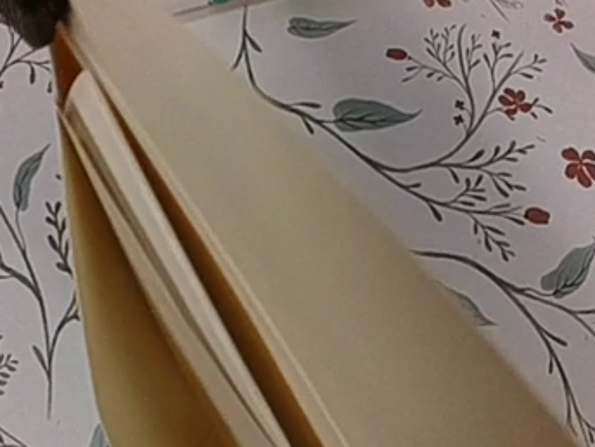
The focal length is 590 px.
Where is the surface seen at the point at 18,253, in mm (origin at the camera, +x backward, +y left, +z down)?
(-211, 108, 11)

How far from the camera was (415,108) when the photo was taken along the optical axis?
21.8cm

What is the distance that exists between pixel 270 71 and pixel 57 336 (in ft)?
0.421

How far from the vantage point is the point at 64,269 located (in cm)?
20.7

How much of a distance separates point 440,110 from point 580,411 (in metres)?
0.122

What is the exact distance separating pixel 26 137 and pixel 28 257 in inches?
2.02

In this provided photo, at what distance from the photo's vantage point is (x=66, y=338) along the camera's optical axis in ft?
0.655

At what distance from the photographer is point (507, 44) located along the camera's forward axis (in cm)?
22.5

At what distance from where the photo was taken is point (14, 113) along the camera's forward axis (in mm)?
229

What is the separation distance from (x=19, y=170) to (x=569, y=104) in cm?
22.2

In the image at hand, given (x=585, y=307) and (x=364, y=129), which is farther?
(x=364, y=129)

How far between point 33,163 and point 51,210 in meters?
0.023

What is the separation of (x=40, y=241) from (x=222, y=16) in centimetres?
11.7

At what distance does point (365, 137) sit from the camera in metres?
0.215

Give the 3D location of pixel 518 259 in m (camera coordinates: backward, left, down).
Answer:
(-0.198, -0.078, 0.012)

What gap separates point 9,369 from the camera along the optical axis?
0.197 m

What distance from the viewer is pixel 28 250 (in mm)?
211

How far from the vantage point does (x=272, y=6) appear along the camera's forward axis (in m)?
0.236

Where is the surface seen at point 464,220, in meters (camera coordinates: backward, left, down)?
(-0.204, -0.059, -0.001)
